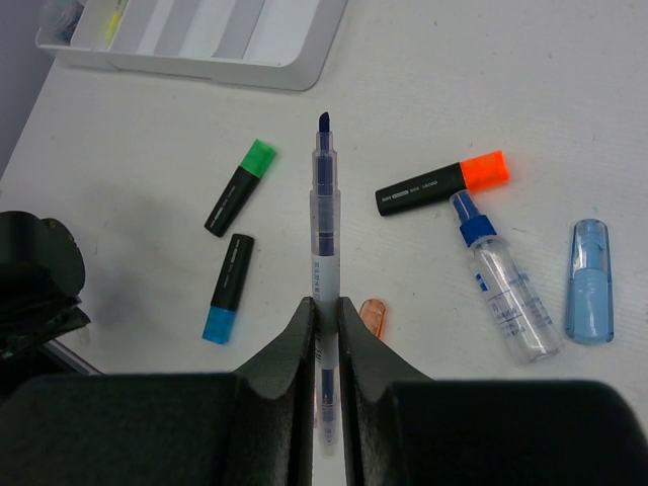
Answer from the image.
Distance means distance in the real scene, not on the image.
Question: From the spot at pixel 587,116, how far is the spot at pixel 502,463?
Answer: Approximately 0.345 m.

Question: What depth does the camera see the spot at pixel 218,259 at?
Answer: Approximately 0.403 m.

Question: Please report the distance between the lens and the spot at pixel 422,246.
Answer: Approximately 0.326 m.

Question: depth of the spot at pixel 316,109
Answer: Approximately 0.396 m.

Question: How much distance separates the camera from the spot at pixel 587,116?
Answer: Approximately 0.299 m.

